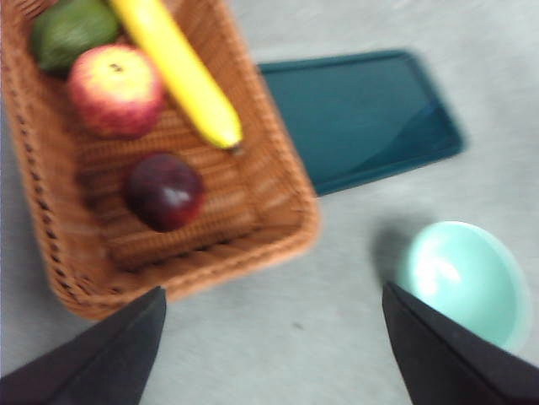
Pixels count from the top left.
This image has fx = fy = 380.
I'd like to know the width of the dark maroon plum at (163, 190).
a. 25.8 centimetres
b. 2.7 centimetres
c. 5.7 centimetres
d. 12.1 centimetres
c
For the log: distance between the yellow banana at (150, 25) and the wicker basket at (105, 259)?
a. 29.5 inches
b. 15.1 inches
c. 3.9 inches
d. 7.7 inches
d
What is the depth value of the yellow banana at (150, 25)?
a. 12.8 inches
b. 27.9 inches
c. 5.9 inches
a
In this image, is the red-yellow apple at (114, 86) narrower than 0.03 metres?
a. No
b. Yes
a
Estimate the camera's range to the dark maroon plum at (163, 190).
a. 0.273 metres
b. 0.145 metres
a
